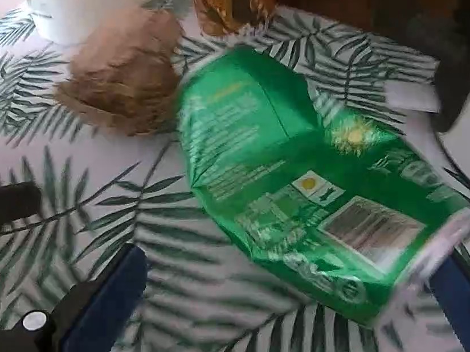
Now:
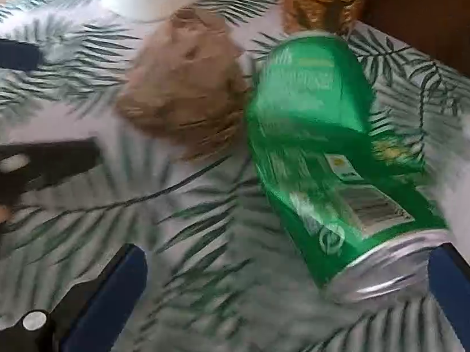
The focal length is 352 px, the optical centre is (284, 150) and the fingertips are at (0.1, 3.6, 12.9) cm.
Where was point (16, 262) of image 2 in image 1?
out of view
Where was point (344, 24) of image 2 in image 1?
[257, 11]
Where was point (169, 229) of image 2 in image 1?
[82, 241]
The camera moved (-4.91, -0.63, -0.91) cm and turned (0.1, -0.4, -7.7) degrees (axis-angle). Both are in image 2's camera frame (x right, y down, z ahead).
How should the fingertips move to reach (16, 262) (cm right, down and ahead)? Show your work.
Same point in image 1: out of view, so can't triangulate
Depth by eye: about 13.4 cm
Right of the camera: about -13.6 cm
Down from the camera: about 5.7 cm
From the fingertips = (right, down, depth) - fingertips = (-13.6, 5.7, 13.4) - (0.1, 3.6, 12.9) = (-13.7, 2.1, 0.5) cm
Would the fingertips close on that exact spot? no
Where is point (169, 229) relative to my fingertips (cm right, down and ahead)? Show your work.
Same point in image 1: (82, 241)
Lens distortion: too large to triangulate
Depth by eye: about 16.0 cm
Right of the camera: about -5.5 cm
Down from the camera: about 3.8 cm
From the fingertips = (right, down, depth) - fingertips = (-5.5, 3.8, 16.0) - (0.1, 3.6, 12.9) = (-5.6, 0.2, 3.1) cm
Would the fingertips close on that exact spot? no
